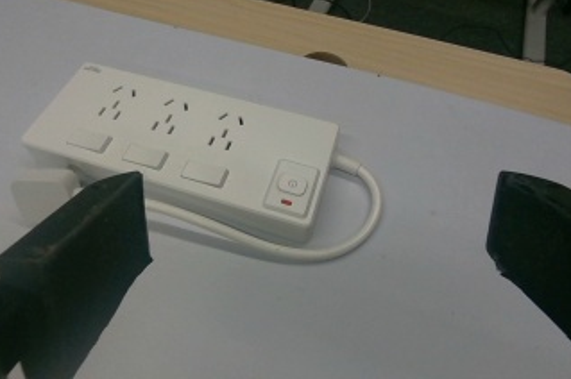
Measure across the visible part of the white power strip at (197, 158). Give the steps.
True size ≈ 21.1 cm
Edges: (39, 118), (321, 189)
Size in the image = √((321 - 39)² + (189 - 118)²) = 291 px
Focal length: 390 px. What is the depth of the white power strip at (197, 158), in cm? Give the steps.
Distance = focal length · true size / size in the image = 390 · 21.1 / 291 = 28.3 cm
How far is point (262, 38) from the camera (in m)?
0.41
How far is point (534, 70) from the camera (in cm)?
38.9
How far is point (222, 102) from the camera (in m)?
0.29
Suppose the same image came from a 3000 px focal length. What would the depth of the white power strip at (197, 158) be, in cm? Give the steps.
Distance = focal length · true size / size in the image = 3000 · 21.1 / 291 = 217.5 cm
